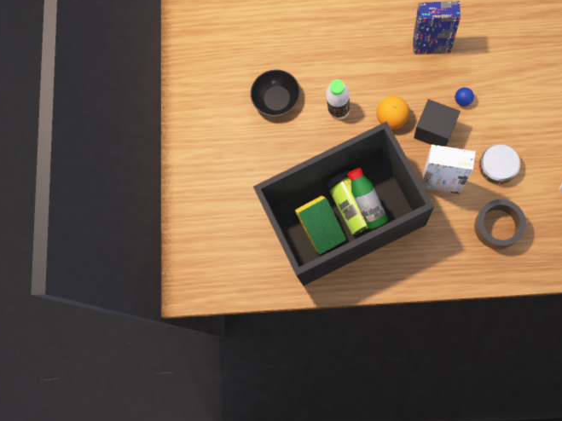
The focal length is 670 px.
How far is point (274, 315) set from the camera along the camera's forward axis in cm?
215.9

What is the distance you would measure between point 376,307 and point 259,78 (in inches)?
35.94

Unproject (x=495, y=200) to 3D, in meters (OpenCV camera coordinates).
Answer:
(0.456, -0.021, 1.404)

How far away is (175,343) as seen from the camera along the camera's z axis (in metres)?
2.175

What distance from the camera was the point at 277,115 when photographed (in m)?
1.518

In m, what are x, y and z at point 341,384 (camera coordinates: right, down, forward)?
(0.189, 0.543, 2.085)

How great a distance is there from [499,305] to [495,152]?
2.631ft

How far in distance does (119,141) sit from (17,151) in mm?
1270

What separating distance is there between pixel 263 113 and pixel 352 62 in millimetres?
248

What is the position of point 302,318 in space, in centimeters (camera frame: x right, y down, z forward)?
(6.8, 34.5, 214.6)

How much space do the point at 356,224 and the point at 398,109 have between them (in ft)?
0.895

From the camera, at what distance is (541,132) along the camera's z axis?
1.476 metres

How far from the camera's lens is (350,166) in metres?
1.482

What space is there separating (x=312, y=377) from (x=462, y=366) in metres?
0.467

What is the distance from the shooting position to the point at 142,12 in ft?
4.913

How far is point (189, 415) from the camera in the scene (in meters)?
2.117

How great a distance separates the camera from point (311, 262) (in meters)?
1.296

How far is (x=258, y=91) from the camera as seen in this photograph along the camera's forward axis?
1559mm
